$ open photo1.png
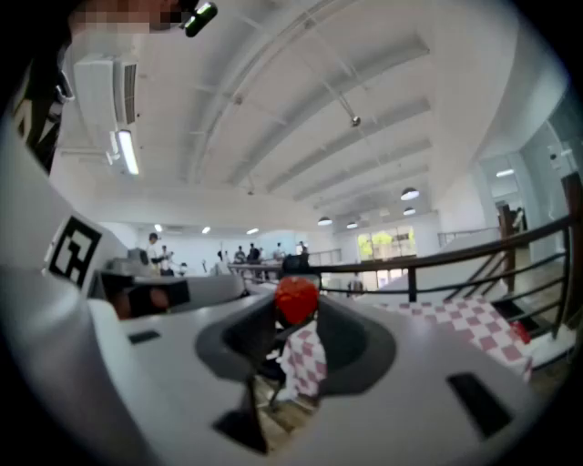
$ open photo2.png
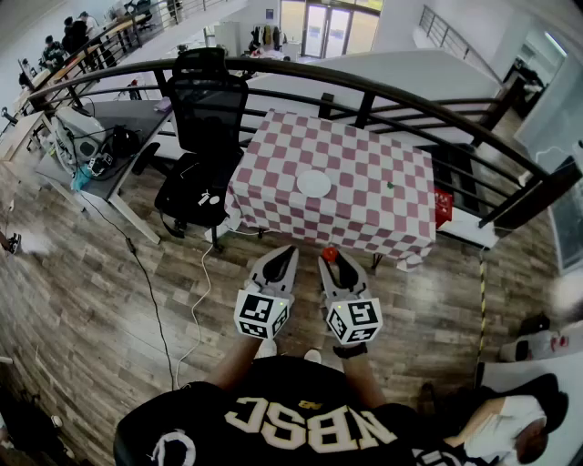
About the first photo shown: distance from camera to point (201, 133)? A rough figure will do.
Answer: Close to 2.1 m.
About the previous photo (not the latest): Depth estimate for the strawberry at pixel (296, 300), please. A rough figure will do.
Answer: 0.1 m or so.
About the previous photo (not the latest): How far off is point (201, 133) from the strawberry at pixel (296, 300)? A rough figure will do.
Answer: I'd say 3.3 m.
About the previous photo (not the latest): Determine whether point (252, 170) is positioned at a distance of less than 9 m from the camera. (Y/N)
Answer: Y
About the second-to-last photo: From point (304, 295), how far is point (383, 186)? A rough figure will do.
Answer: 6.1 m
